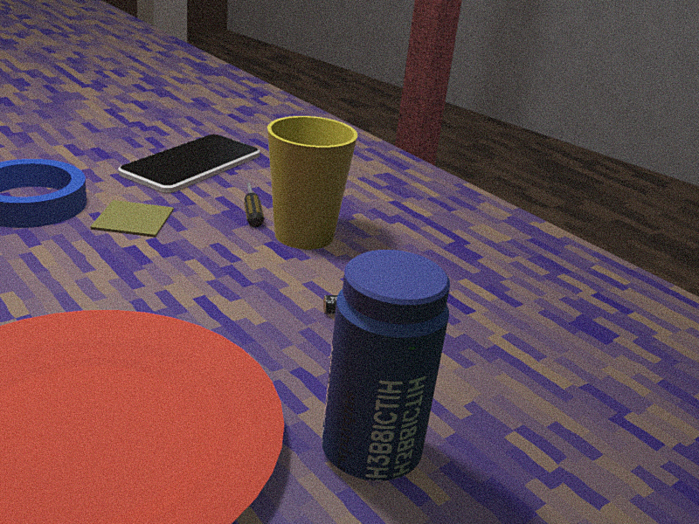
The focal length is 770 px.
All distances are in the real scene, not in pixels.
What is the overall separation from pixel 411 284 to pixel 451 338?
0.20 meters

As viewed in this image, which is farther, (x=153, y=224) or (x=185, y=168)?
(x=185, y=168)

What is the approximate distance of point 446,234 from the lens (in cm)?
73.8

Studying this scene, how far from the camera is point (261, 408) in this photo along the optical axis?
0.47m

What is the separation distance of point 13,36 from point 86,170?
56.0 cm

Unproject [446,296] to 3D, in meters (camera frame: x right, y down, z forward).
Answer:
(0.051, 0.018, 0.399)

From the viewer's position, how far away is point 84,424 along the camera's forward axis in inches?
17.88

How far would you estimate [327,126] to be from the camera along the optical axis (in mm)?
689

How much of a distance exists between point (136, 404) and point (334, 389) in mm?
134

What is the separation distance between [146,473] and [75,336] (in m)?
0.13

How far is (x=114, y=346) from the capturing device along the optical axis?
0.52 meters

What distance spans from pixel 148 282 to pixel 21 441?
19.3 cm

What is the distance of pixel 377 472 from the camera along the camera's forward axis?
43.2 cm

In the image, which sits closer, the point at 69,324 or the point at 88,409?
the point at 88,409

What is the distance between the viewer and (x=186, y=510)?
0.40 metres

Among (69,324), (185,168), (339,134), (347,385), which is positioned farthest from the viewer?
(185,168)

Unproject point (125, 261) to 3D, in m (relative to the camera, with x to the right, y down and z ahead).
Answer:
(-0.185, 0.000, 0.632)

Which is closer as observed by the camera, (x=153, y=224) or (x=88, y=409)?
(x=88, y=409)

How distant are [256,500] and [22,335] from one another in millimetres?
204

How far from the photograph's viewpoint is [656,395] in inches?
21.42

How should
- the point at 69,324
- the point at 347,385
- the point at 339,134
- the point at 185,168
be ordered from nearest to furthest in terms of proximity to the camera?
the point at 347,385 → the point at 69,324 → the point at 339,134 → the point at 185,168

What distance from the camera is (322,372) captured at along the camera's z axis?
52.8 cm

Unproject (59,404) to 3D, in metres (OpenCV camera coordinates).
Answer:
(-0.176, 0.087, 0.467)
